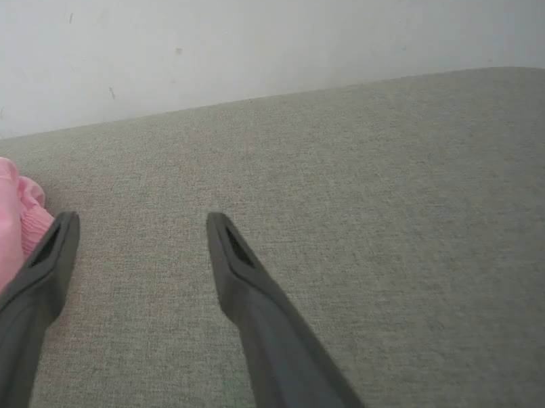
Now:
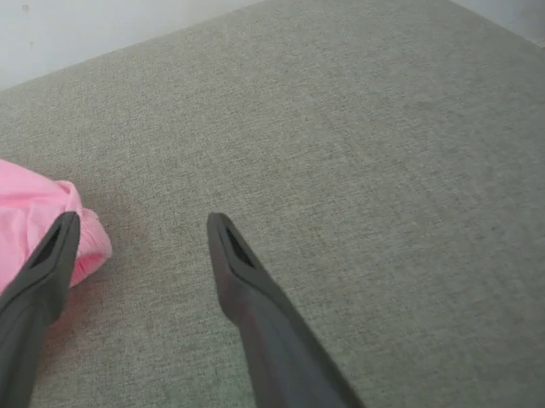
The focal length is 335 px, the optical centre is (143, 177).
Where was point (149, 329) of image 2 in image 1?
[349, 350]
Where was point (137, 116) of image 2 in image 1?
[304, 152]
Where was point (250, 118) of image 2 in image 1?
[437, 172]
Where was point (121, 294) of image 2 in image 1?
[313, 309]
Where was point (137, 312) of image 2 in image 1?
[334, 331]
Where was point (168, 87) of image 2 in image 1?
[333, 133]
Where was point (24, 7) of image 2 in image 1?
[177, 50]
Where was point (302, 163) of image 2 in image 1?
[507, 222]
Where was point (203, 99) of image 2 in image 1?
[377, 148]
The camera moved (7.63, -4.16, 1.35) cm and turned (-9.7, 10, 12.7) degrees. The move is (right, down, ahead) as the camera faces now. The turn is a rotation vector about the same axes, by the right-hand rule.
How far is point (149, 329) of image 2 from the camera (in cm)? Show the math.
Match in image 1: (349, 350)
Lens distortion: small
Without the rotation = (349, 350) rotated by (9.7, -10, -12.7) degrees = (289, 237)
Shift in x = 289 - 149 = 140 px
Pixels from centre = 289 - 143 = 146 px
Depth = (focal length * move right - pixels from centre * move ahead) / shift = (335 * 7.63 - 146 * 1.35) / 140 = (2556.05 - 197.1) / 140 = 2358.95 / 140 = 16.8 cm
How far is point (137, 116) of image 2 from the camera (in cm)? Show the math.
Match in image 1: (304, 152)
Lens distortion: small
Without the rotation = (304, 152) rotated by (9.7, -10, -12.7) degrees = (226, 70)
Shift in x = 226 - 137 = 89 px
Pixels from centre = 226 - 143 = 83 px
Depth = (focal length * move right - pixels from centre * move ahead) / shift = (335 * 7.63 - 83 * 1.35) / 89 = (2556.05 - 112.05) / 89 = 2444 / 89 = 27.5 cm
